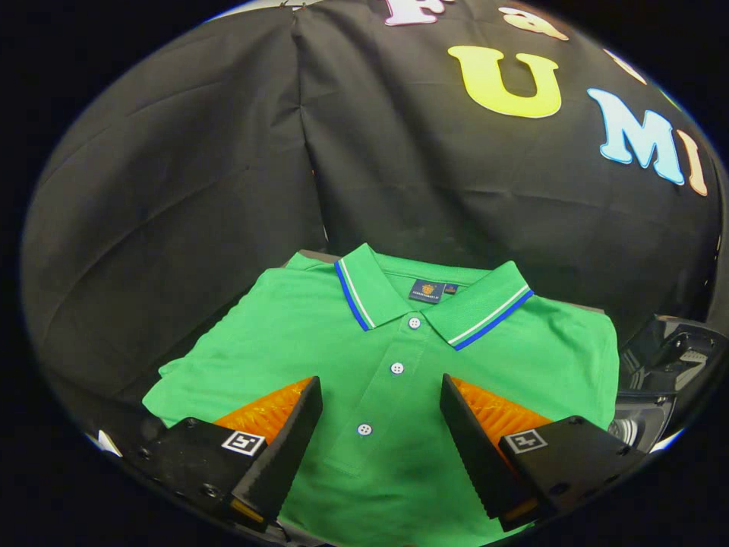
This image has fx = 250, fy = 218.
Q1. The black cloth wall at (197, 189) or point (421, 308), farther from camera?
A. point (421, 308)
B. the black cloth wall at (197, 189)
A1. B

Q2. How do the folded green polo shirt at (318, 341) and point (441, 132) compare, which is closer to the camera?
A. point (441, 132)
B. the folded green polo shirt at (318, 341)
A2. B

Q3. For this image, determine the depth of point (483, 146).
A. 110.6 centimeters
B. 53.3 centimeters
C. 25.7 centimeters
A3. B

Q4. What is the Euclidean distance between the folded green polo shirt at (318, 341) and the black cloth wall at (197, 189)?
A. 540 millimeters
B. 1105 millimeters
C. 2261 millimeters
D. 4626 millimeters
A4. A

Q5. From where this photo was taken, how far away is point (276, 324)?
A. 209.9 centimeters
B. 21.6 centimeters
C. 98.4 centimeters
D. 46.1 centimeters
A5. B

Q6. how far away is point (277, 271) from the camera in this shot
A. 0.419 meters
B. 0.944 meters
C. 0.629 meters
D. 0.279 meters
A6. D

